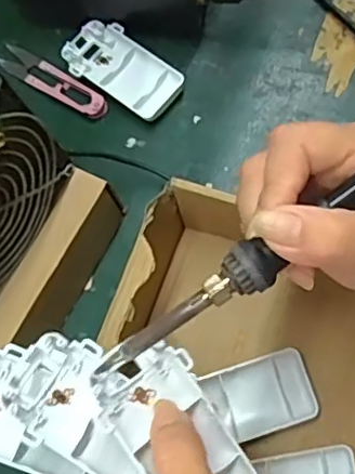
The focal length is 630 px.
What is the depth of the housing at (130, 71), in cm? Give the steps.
Edge pixels: (76, 34), (169, 106)
Real span ≈ 9.1 cm
Span in pixels = √((169 − 76)² + (106 − 34)²) = 118 px
Distance = focal length × real span ÷ span in pixels = 630 × 9.1 ÷ 118 = 48.6 cm
